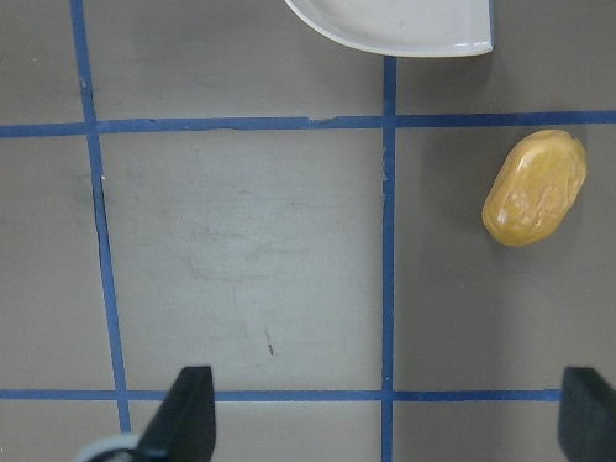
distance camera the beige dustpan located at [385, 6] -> 435 millimetres
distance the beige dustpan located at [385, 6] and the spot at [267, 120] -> 125 millimetres
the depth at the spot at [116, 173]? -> 472 millimetres
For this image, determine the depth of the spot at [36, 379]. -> 498 millimetres
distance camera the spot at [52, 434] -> 503 millimetres
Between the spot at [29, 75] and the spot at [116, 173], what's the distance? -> 100 millimetres
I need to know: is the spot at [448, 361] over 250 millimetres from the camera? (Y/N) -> Y
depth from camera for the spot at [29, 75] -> 467 millimetres
